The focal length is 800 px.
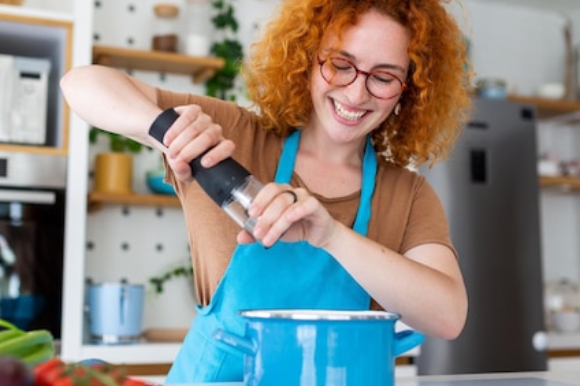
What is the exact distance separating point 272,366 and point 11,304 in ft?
5.90

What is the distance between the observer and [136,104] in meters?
1.43

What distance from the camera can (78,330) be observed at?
2.63 metres

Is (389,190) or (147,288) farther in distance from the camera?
(147,288)

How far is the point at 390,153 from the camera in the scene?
1769mm

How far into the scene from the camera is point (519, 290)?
331cm

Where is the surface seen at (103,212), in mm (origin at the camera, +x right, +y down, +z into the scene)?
(-720, 77, 3076)

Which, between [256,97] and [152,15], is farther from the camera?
[152,15]

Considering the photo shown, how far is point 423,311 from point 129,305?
62.6 inches

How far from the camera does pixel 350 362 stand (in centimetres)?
99

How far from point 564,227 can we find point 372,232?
3000 mm

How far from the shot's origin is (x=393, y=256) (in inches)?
51.2

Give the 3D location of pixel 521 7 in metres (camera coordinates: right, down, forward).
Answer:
(1.24, -0.99, 4.32)

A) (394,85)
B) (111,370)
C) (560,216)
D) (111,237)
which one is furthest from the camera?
(560,216)

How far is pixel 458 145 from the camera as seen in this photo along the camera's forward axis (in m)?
3.30

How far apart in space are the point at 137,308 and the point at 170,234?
49 centimetres

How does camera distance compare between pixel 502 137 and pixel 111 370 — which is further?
pixel 502 137

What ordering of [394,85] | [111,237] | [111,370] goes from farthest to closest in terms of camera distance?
1. [111,237]
2. [394,85]
3. [111,370]

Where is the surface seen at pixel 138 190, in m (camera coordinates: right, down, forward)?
(-0.60, -0.01, 3.16)

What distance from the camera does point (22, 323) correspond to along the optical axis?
8.45 feet

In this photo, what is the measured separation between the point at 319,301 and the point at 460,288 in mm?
264

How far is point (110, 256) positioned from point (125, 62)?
748mm

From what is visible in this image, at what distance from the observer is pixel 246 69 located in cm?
196
